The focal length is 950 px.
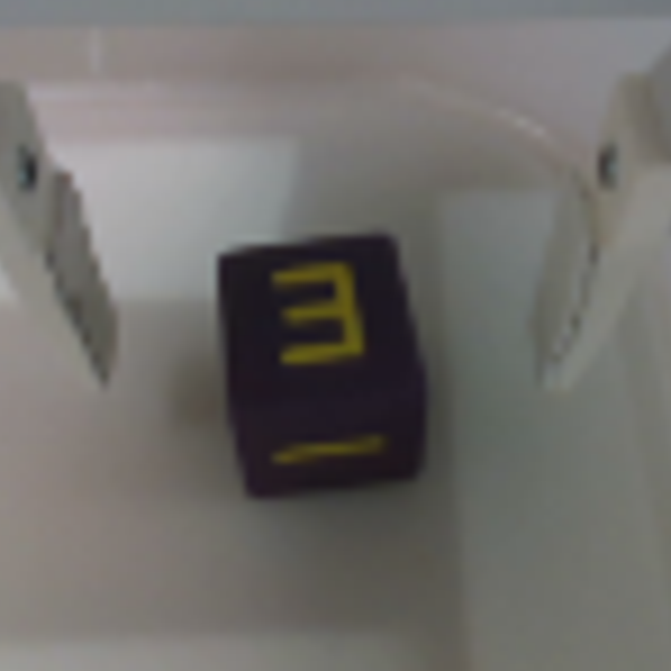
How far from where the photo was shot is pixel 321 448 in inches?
6.45

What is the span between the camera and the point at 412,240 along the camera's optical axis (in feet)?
0.70

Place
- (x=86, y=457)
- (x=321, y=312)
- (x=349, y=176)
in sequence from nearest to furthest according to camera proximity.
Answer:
(x=321, y=312), (x=86, y=457), (x=349, y=176)

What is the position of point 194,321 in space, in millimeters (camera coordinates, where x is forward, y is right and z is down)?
(203, -30, -3)

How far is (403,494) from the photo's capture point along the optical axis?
181 millimetres

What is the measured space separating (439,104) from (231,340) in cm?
10.5

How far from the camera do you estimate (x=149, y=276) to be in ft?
0.69

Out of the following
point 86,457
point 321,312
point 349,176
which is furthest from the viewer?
point 349,176

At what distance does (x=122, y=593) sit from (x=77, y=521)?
0.02m

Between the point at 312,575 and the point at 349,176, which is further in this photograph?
the point at 349,176

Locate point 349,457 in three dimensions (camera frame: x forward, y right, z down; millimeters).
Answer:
(168, 2, 22)

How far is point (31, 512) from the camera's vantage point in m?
0.18

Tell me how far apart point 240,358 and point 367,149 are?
90 millimetres

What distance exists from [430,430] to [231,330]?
0.164ft

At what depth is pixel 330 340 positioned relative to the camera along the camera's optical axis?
0.16 meters

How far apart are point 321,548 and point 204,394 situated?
0.04 m

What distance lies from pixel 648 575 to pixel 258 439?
74mm

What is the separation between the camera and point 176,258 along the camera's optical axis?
8.36 inches

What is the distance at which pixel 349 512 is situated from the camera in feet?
0.59

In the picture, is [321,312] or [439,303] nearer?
[321,312]

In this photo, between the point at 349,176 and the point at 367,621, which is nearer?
the point at 367,621

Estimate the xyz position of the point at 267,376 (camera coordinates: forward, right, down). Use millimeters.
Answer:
(155, -11, 7)

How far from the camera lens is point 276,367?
0.16m
